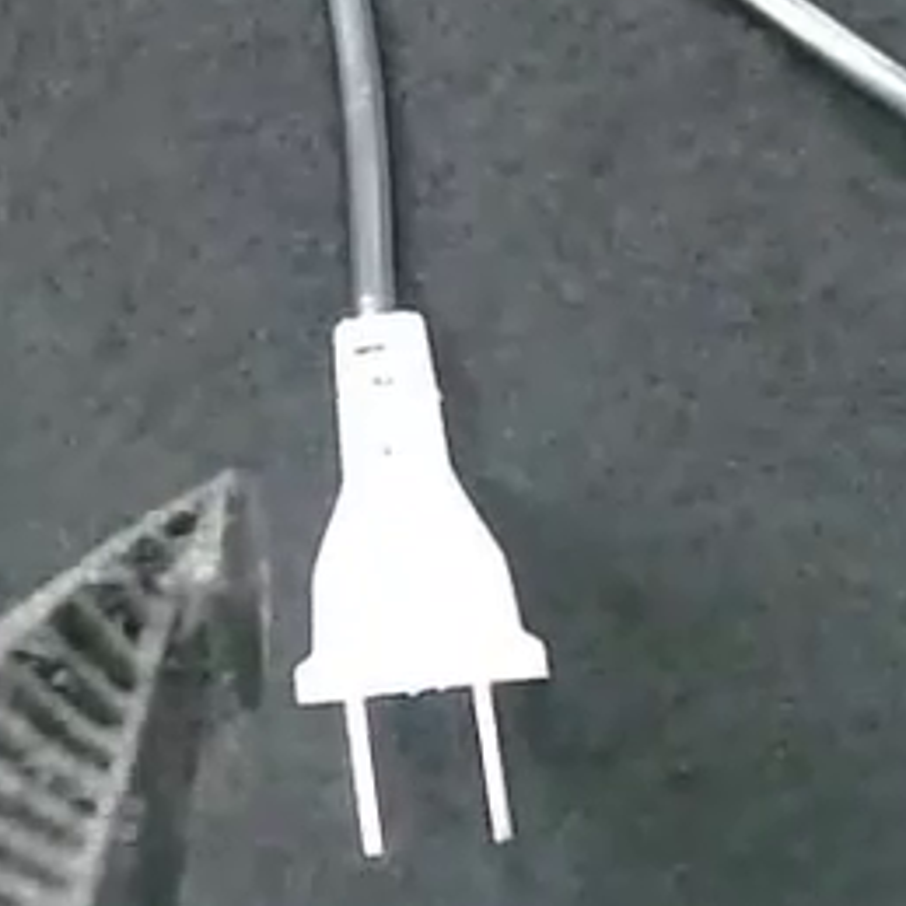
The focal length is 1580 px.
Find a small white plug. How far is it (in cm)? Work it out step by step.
Location: (411, 606)
Edge pixels: (311, 622), (498, 553)
Span in pixels = √((498 - 311)² + (622 - 553)²) = 199 px
True span ≈ 1.9 cm
Depth = focal length × true span / span in pixels = 1580 × 1.9 / 199 = 15.1 cm
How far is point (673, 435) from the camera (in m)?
0.16
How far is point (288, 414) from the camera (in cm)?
16.5
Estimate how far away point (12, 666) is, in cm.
10.2
